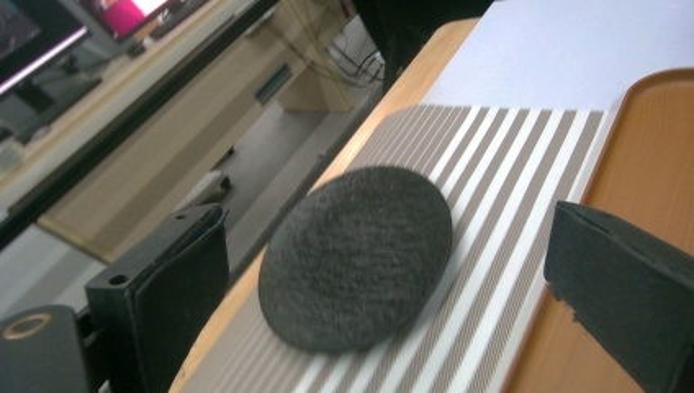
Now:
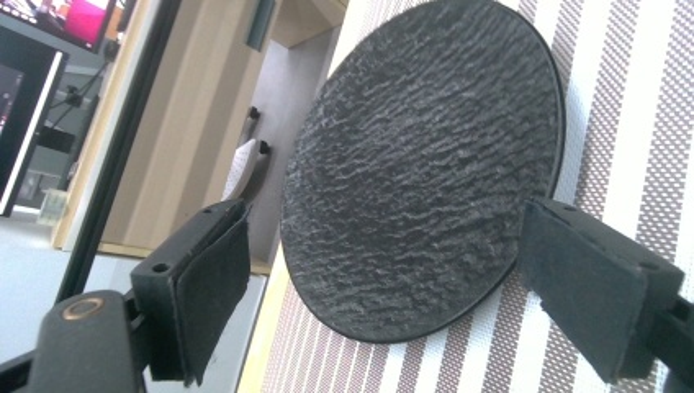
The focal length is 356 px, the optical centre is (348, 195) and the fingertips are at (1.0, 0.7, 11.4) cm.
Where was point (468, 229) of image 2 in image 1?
[384, 302]
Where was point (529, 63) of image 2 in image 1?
[442, 228]
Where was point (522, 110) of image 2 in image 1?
[431, 250]
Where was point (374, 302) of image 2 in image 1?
[314, 328]
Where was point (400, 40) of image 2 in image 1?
[383, 180]
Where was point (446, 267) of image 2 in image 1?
[365, 319]
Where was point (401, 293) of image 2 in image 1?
[334, 328]
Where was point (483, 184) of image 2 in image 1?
[401, 281]
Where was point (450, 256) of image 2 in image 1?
[370, 314]
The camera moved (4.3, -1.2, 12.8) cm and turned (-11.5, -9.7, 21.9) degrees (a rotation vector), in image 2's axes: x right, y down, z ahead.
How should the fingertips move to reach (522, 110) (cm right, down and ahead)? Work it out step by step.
Same point in image 1: (431, 250)
Lens distortion: small
With the camera's turn undone = (431, 250) rotated by (11.5, 9.7, -21.9) degrees = (498, 132)
Disparity in x = 498 − 522 = -24 px
Pixels from centre = 498 − 348 = 150 px
Depth = (focal length × move right − pixels from centre × move ahead) ÷ disparity = (356 × 4.3 − 150 × 12.8) ÷ (-24) = (1530.8 − 1920) ÷ (-24) = -389.2 ÷ (-24) = 16.2 cm
Right of the camera = (x − centre x) × depth ÷ focal length = (522 − 348) × 16.2 ÷ 356 = 7.9 cm
Down from the camera = (y − centre y) × depth ÷ focal length = (110 − 195) × 16.2 ÷ 356 = -3.9 cm
Offset = (right, down, depth) − fingertips = (7.9, -3.9, 16.2) − (1.0, 0.7, 11.4) = (6.9, -4.6, 4.8) cm
Between the fingers? no
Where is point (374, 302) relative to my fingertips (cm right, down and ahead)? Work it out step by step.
Same point in image 1: (314, 328)
Lens distortion: small
With the camera's turn undone = (314, 328) rotated by (11.5, 9.7, -21.9) degrees = (410, 245)
Disparity in y = 245 − 302 = -57 px
Pixels from centre = 245 − 195 = 50 px
Depth = (focal length × move down − pixels from centre × move ahead) ÷ disparity = (356 × (-1.2) − 50 × 12.8) ÷ (-57) = (-427.2 − 640) ÷ (-57) = -1067.2 ÷ (-57) = 18.7 cm
Right of the camera = (x − centre x) × depth ÷ focal length = (374 − 348) × 18.7 ÷ 356 = 1.4 cm
Down from the camera = (y − centre y) × depth ÷ focal length = (302 − 195) × 18.7 ÷ 356 = 5.6 cm
Offset = (right, down, depth) − fingertips = (1.4, 5.6, 18.7) − (1.0, 0.7, 11.4) = (0.4, 4.9, 7.3) cm
Between the fingers? no
